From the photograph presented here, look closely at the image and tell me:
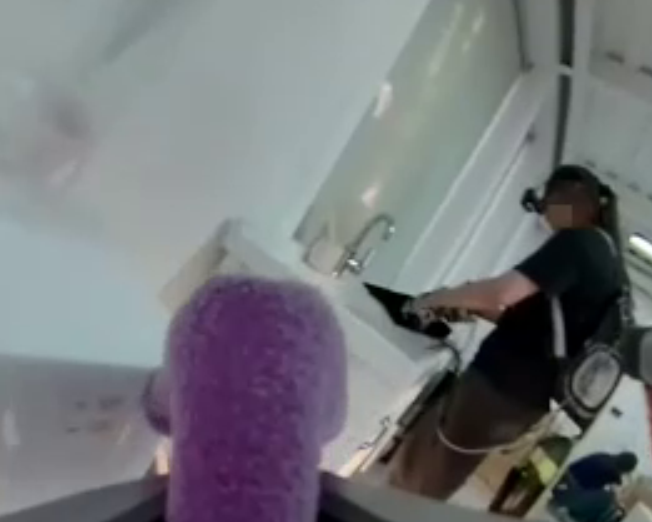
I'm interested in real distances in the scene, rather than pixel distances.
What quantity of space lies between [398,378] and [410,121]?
3.985 ft

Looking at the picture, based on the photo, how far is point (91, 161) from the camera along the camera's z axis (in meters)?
0.513

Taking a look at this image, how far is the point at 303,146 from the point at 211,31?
375mm

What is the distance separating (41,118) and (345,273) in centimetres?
95.6

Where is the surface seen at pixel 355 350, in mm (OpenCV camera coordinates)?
(56, 160, 668)

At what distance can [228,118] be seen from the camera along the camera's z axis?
68.8cm

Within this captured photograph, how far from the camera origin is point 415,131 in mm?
1618

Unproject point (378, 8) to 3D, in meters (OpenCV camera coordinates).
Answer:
(0.146, -0.614, 0.848)

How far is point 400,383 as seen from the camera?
2.110ft

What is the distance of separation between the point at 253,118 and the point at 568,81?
2.704 m

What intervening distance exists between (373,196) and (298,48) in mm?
925

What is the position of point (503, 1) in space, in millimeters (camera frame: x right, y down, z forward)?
(937, -1304, 1693)

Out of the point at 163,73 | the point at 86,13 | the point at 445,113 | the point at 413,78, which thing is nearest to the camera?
the point at 86,13

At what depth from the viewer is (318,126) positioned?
90.6 centimetres

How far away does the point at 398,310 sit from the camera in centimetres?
138.2

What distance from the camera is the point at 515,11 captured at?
1850mm

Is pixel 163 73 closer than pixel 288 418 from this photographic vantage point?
No

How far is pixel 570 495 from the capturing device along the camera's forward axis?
2635 mm

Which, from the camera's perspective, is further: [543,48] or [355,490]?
[543,48]

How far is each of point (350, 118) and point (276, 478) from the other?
3.334ft

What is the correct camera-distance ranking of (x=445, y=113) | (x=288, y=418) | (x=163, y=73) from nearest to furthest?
1. (x=288, y=418)
2. (x=163, y=73)
3. (x=445, y=113)

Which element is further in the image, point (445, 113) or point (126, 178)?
point (445, 113)

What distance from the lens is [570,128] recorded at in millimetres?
2919
